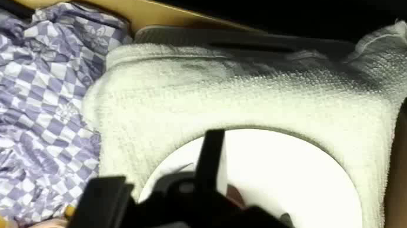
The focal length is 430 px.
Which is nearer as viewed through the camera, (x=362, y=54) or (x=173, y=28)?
(x=362, y=54)

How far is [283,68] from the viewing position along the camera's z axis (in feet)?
1.255

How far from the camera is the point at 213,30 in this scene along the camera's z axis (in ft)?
1.608

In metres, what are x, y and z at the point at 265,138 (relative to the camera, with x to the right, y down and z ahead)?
(0.058, 0.023, 0.397)

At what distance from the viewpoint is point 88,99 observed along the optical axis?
426 mm

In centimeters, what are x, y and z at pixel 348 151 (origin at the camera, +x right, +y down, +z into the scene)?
(13.6, 3.5, 39.3)

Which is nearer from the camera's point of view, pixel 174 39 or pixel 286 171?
pixel 286 171

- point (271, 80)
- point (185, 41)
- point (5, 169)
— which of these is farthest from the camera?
point (5, 169)

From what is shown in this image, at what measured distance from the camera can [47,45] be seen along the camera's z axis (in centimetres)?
47.4

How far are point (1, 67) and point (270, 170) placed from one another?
0.957 feet

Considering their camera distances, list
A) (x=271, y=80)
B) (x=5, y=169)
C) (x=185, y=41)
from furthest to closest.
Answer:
(x=5, y=169)
(x=185, y=41)
(x=271, y=80)

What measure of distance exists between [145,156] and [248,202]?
11.0 cm

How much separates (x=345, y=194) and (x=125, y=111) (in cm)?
22.2

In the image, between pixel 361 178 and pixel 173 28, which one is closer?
pixel 361 178

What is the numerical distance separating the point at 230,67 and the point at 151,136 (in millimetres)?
99

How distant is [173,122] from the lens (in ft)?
1.315

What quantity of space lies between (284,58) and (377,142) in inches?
4.63

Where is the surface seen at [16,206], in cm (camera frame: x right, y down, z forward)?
(-22.7, 11.4, 57.6)

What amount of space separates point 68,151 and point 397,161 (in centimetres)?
35.0

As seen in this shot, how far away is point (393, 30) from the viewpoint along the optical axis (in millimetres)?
429

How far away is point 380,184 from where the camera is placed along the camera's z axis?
0.412 metres

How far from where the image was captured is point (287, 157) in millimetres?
403

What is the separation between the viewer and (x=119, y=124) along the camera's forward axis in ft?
1.333
